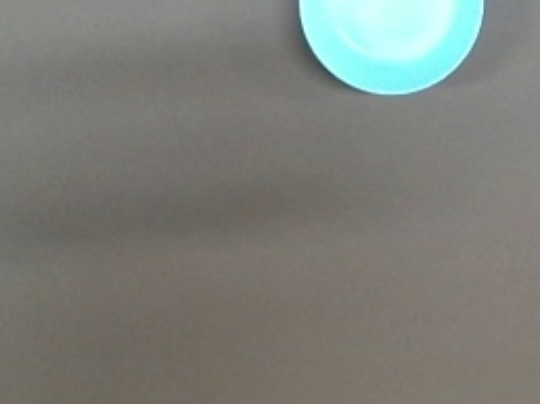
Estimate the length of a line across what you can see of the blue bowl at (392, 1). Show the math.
Real size ~ 12.5 cm
Opposite edges: (298, 2), (484, 2)
Apparent size = 484 - 298 = 186 px
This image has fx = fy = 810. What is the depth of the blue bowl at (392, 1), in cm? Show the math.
Distance from the camera = focal length * real size / apparent size = 810 * 12.5 / 186 = 54.4 cm
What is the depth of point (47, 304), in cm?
63.9
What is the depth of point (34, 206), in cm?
61.8
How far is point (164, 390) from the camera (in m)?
0.659
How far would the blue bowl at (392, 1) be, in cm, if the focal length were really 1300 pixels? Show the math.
Distance from the camera = focal length * real size / apparent size = 1300 * 12.5 / 186 = 87.4 cm
